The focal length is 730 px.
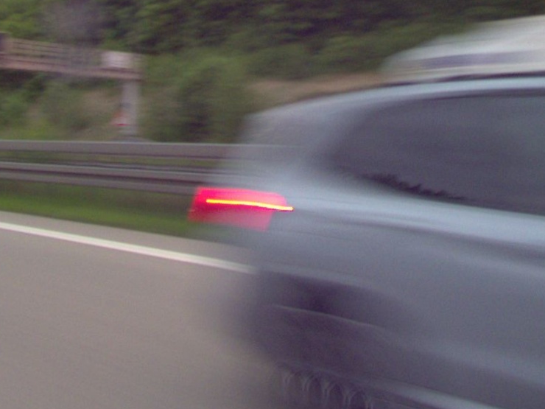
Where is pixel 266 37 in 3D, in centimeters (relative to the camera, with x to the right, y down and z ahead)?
(-53, -1403, 6249)

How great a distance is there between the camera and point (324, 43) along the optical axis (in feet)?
185

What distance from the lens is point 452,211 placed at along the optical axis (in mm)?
3890

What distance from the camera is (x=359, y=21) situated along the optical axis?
55922mm

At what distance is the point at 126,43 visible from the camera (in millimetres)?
75608

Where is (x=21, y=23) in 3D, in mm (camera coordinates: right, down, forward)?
(-26057, -18220, 75699)

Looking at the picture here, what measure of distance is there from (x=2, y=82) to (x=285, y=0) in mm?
35851

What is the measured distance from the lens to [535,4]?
44071 mm

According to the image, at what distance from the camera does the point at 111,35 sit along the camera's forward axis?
77022 millimetres

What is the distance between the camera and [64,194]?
14075 mm

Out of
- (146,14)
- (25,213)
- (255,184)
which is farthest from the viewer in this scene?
(146,14)

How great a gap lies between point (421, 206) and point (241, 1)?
63.5m

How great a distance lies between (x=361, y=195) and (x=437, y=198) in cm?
45

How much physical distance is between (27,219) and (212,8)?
193 ft

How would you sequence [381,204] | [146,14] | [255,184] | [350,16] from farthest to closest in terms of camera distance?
[146,14]
[350,16]
[255,184]
[381,204]

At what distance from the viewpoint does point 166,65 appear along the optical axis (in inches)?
2569

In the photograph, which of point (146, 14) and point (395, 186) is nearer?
point (395, 186)

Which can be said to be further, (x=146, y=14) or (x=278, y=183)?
(x=146, y=14)

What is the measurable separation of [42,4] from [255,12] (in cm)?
2537

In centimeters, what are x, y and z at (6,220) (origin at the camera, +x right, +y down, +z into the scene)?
(-430, 23, 1217)

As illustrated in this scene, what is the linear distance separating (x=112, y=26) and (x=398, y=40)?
39509 millimetres

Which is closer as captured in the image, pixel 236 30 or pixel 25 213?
pixel 25 213

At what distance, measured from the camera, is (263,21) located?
213 feet
